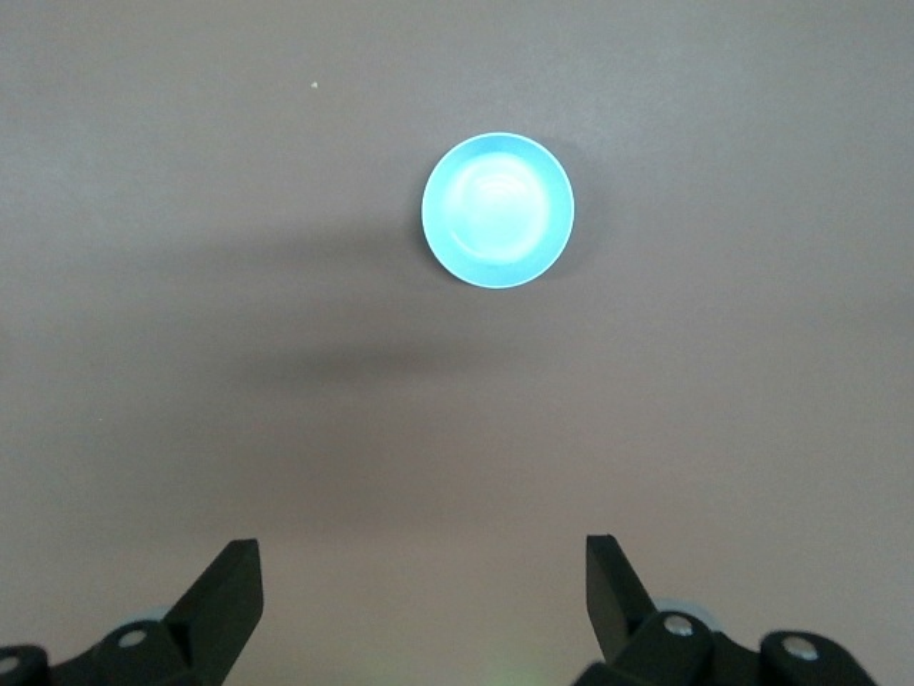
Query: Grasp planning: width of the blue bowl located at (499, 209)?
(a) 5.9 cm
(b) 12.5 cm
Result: (b)
